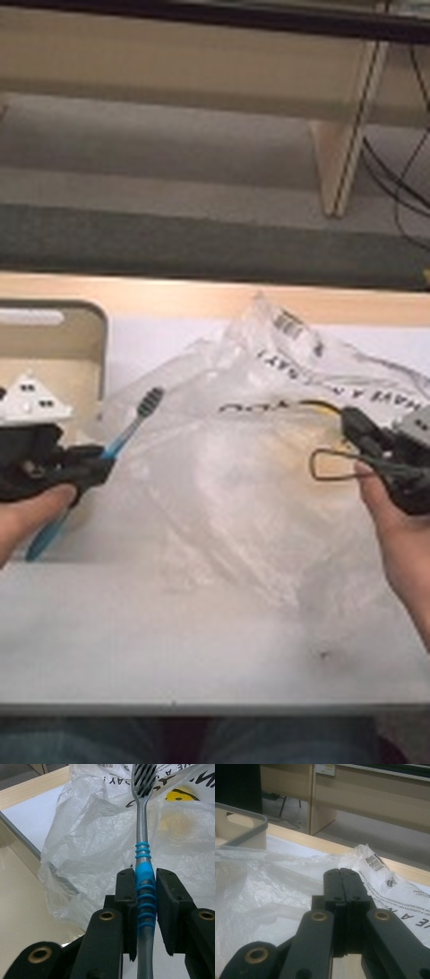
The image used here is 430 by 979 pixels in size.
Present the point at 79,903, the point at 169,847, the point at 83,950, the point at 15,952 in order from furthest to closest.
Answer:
the point at 169,847
the point at 15,952
the point at 79,903
the point at 83,950

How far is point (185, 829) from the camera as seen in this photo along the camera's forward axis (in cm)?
35.3

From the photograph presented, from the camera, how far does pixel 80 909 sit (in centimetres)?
16.3

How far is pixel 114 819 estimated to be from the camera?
190 mm

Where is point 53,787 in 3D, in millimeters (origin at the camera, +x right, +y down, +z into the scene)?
(-120, -189, 452)

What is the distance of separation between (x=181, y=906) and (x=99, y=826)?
0.139m

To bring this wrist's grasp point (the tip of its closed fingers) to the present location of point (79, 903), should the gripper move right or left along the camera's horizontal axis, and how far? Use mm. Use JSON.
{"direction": "left", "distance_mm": 45}

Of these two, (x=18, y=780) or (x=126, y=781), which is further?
(x=18, y=780)

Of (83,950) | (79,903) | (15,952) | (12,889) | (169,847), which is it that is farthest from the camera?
(169,847)

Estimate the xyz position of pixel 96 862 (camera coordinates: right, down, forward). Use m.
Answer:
(-0.010, -0.008, 0.178)

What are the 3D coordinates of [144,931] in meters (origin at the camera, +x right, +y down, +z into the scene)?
(0.017, 0.027, 0.086)

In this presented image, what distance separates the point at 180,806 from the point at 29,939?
34.4 cm

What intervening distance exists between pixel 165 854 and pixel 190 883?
0.209 ft

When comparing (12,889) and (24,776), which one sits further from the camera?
(24,776)

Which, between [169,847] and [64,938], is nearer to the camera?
[64,938]

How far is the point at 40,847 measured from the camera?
13.19 inches

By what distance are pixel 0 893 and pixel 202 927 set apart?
11.35 inches

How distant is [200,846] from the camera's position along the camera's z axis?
330 millimetres

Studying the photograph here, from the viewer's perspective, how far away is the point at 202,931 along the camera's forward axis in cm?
5.7

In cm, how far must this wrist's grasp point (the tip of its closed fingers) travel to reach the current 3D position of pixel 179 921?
4.3

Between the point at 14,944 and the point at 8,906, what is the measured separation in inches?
2.15

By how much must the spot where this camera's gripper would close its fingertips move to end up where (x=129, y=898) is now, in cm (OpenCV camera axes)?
(-1.3, 0.3, -3.6)

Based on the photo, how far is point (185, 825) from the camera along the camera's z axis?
358 millimetres

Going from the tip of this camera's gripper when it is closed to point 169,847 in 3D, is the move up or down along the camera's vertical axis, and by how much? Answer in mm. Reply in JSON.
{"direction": "up", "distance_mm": 49}

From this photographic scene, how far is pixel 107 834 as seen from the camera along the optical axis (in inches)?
7.33

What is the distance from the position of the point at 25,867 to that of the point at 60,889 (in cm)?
16.1

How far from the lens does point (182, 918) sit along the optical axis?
0.232ft
